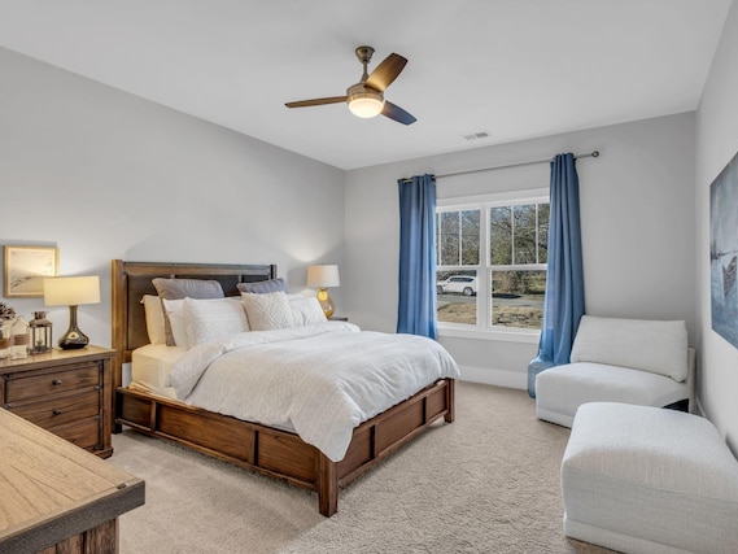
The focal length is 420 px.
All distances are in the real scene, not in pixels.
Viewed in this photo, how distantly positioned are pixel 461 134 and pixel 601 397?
282cm

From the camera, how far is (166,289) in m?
3.51

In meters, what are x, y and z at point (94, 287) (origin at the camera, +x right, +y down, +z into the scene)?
(-1.88, 0.07, 2.98)

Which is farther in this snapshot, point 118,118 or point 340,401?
point 118,118

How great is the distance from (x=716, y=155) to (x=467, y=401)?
2.83 m

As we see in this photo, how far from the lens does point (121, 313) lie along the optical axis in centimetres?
343

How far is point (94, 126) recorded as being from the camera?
3.31 metres

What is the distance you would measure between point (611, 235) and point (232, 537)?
400cm

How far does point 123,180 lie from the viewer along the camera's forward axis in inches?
138

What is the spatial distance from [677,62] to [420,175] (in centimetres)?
277

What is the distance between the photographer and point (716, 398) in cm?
266

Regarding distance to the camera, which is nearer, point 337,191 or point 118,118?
point 118,118

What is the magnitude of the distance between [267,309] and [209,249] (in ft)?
3.30

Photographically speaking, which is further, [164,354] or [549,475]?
[164,354]

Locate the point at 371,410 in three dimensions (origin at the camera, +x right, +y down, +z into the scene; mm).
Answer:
(18, 799, 2536)

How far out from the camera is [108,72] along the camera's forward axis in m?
3.15

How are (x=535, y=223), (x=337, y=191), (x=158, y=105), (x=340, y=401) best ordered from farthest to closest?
(x=337, y=191)
(x=535, y=223)
(x=158, y=105)
(x=340, y=401)

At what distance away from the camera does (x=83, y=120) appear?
3255 millimetres

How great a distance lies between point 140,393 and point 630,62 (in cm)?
426

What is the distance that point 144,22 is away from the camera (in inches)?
99.3

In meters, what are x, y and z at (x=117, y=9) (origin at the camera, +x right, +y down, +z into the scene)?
(-1.39, -1.48, 2.41)

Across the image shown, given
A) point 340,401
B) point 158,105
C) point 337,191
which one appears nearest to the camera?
point 340,401

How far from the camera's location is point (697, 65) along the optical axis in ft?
9.48
